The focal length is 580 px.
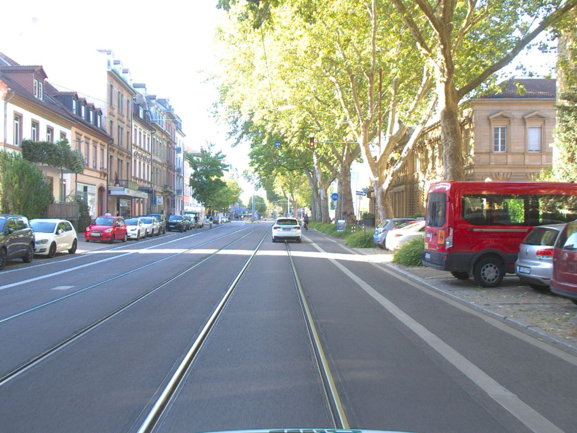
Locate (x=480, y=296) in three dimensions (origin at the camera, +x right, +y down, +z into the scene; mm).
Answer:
(4040, 1603, 12255)

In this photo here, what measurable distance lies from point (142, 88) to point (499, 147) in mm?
46672

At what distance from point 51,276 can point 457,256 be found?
1045cm

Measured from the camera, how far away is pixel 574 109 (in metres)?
25.3

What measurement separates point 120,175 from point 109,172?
16.4ft

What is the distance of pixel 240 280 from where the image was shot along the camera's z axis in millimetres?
13843

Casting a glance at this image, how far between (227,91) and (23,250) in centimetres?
3393

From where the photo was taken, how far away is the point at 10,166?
106 feet

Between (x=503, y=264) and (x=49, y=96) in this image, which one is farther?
(x=49, y=96)

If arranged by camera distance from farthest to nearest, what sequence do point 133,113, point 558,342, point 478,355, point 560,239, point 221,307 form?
point 133,113
point 560,239
point 221,307
point 558,342
point 478,355

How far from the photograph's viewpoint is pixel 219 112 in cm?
5032

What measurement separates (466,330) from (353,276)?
721 centimetres

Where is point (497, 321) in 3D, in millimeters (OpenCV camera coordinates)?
(3417, 1632, 9532)

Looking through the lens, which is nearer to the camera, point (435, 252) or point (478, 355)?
point (478, 355)

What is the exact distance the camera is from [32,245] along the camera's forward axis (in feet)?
69.9

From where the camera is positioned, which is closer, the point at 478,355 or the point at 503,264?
the point at 478,355

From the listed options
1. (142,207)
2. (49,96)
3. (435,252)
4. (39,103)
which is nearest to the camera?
(435,252)

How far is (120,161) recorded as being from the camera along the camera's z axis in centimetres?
6112

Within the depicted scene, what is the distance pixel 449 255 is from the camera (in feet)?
46.0

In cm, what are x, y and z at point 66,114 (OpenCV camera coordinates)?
(-1684, -734, 4402)

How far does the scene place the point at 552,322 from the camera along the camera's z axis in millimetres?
9425

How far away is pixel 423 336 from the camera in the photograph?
7847mm

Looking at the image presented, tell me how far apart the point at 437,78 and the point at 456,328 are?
13.0 meters
